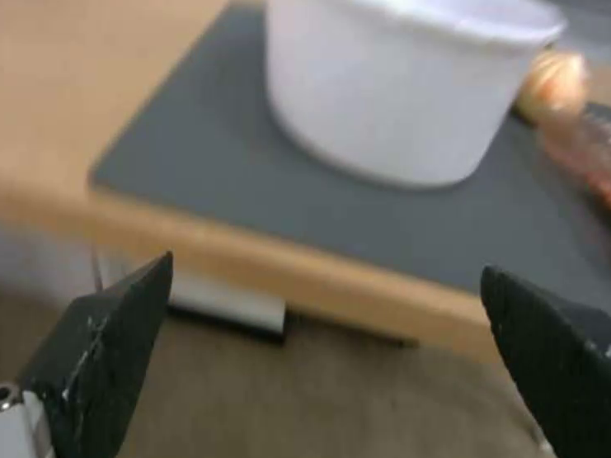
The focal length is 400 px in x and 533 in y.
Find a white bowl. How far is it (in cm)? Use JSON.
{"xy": [402, 79], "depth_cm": 26.3}
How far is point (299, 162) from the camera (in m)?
0.305
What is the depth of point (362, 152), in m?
0.297
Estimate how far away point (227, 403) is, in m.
1.063
